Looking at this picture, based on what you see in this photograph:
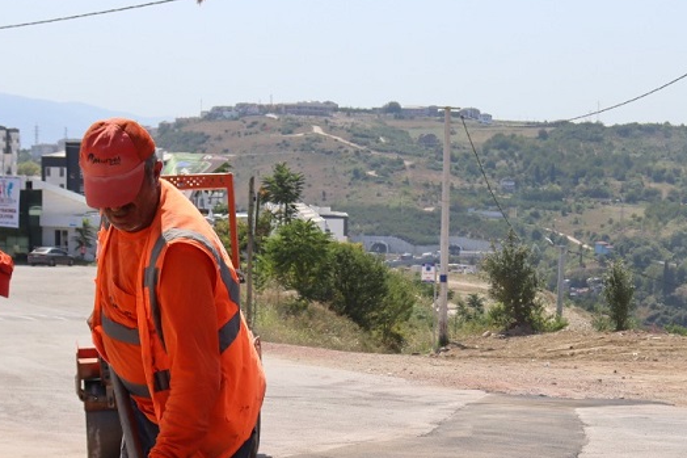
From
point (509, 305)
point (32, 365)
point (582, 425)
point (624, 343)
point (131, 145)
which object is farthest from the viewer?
point (509, 305)

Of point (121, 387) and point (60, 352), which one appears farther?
point (60, 352)

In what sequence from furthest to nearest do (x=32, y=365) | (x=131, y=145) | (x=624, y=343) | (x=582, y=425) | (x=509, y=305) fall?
(x=509, y=305)
(x=624, y=343)
(x=32, y=365)
(x=582, y=425)
(x=131, y=145)

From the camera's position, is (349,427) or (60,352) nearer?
(349,427)

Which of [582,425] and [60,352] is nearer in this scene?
[582,425]

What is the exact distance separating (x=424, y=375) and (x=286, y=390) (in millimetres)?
5479

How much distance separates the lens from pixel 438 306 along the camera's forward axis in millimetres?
41325

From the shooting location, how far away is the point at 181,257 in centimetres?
437

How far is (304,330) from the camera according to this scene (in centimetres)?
4171

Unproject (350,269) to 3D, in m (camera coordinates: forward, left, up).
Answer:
(50.74, -0.27, -1.47)

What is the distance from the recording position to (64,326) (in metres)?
39.1

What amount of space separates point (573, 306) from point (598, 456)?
2596 inches

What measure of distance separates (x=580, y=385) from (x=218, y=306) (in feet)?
69.9

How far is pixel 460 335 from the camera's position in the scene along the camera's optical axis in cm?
4717

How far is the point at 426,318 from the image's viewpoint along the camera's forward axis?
59.9 m

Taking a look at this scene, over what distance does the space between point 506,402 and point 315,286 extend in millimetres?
30333

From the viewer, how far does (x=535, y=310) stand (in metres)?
47.9

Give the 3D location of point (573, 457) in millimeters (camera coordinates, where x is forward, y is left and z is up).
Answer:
(12274, -2037, -2020)

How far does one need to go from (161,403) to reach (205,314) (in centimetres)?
40

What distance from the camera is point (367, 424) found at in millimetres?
17025

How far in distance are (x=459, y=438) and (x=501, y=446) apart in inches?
42.7

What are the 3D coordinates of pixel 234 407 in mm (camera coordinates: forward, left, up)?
(4543, 352, -575)

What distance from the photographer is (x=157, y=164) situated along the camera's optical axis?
4846mm
